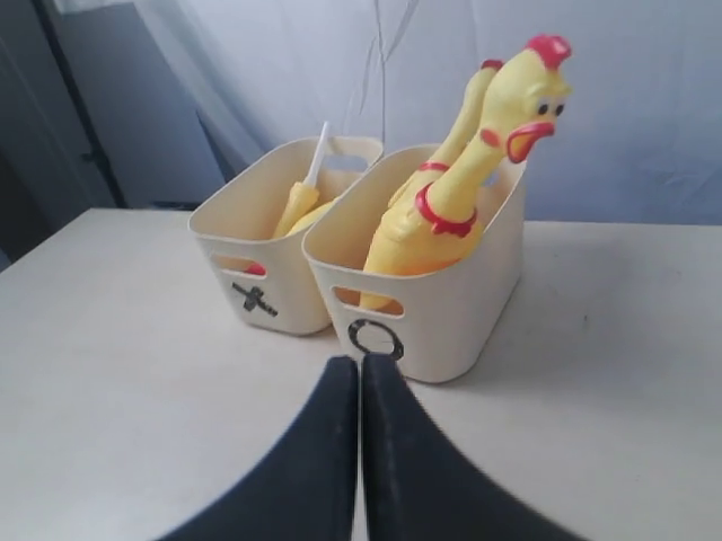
Question: I want to know how far pixel x=590, y=180 is from the camera.
A. 0.392 meters
B. 0.187 meters
C. 1.721 meters
D. 0.821 meters
Answer: D

Question: Need depth of pixel x=77, y=441 from the camera.
A. 0.603 meters
B. 1.321 meters
C. 0.275 meters
D. 2.893 meters
Answer: A

Question: If I'm looking through this camera, how far away is pixel x=432, y=87?
A. 1.673 meters
B. 0.426 meters
C. 3.314 meters
D. 0.844 meters
Answer: D

Question: how far away is pixel x=428, y=207 from the camera in this shot
A. 0.438 meters
B. 0.215 meters
Answer: A

Question: depth of pixel x=114, y=106
A. 1.323 meters
B. 0.781 meters
C. 0.272 meters
D. 0.461 meters
Answer: A

Question: Need the closer of pixel x=712, y=203 and pixel x=370, y=202 to the camera.
A. pixel x=370, y=202
B. pixel x=712, y=203
Answer: A

Question: Let me check the distance from pixel x=712, y=203 to pixel x=77, y=441.
A. 3.113 meters
B. 2.016 meters
C. 1.305 meters
D. 0.845 meters
Answer: D

